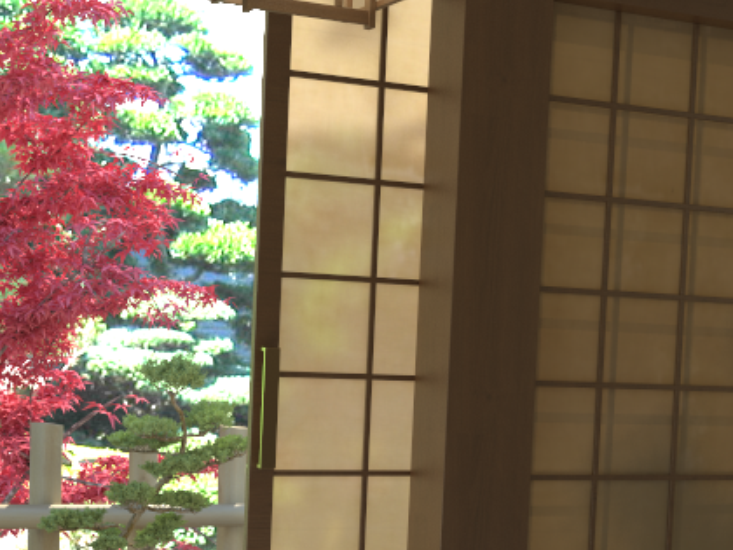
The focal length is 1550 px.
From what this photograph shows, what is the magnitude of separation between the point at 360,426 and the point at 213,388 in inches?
249

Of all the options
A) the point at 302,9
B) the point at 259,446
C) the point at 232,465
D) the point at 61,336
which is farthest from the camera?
the point at 61,336

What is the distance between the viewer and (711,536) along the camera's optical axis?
431 centimetres

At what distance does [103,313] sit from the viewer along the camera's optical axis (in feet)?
22.6

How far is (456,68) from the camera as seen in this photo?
3923 mm

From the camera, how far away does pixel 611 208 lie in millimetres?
4182

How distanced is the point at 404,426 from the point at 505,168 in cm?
72

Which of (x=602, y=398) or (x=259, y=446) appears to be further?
(x=602, y=398)

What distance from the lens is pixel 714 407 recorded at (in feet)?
14.2

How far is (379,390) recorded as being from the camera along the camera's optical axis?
13.2 feet

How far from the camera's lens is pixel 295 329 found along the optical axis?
3916 millimetres

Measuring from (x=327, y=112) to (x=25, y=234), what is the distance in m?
3.09

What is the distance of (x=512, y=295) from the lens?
3.94 m

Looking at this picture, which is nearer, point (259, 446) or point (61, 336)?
point (259, 446)

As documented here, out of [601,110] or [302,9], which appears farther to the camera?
[601,110]

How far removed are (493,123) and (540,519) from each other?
3.45 ft

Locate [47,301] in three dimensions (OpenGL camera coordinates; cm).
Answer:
(-141, -12, -691)

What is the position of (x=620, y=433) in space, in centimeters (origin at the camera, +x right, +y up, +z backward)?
(69, -43, -419)

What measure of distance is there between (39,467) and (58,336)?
31.5 inches

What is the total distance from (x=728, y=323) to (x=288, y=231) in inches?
51.6

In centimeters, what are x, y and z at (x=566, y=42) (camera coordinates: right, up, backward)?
(53, 61, -413)

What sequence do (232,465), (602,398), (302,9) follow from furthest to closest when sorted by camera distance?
1. (232,465)
2. (602,398)
3. (302,9)

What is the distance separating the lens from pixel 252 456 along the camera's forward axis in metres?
3.85
